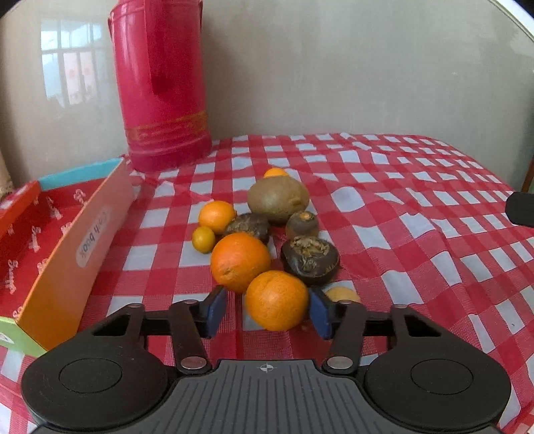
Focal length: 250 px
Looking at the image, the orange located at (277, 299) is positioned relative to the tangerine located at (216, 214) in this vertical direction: down.
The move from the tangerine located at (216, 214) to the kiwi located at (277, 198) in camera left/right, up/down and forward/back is 6 centimetres to the right, 2 centimetres up and 0 centimetres forward.
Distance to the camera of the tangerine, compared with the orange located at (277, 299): farther.
